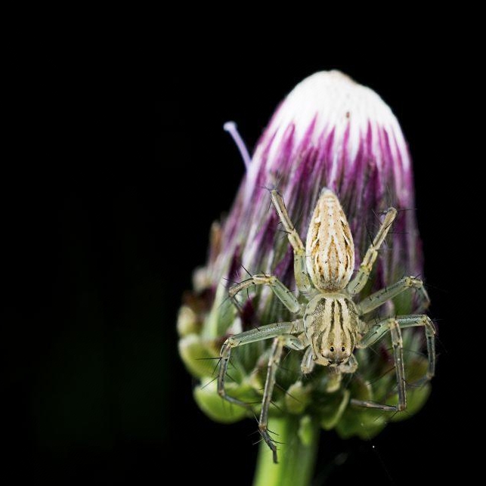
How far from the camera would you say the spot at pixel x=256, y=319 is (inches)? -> approx. 2.6 in
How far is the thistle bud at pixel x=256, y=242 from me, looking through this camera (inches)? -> approx. 2.6 in
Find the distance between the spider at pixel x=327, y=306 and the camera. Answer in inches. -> approx. 2.5 in
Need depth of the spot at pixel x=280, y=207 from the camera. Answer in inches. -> approx. 2.5 in
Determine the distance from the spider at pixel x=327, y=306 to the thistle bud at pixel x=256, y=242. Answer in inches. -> approx. 0.2 in
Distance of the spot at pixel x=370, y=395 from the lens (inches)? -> approx. 2.6 in
